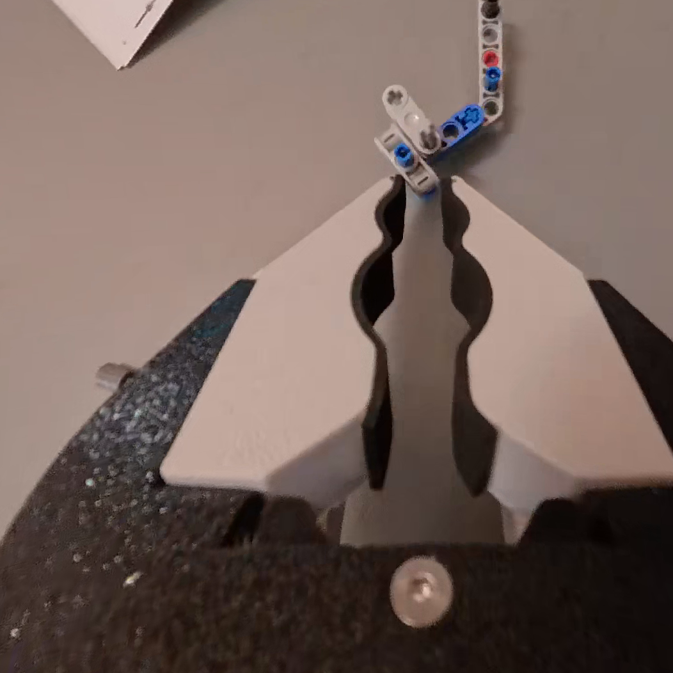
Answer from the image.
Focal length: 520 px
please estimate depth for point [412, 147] That's 14 centimetres.
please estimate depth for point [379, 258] That's 10 centimetres.
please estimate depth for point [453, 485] That's 15 centimetres.
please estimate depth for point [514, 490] That's 7 centimetres.
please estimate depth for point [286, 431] That's 8 centimetres.
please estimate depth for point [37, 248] That's 19 centimetres.
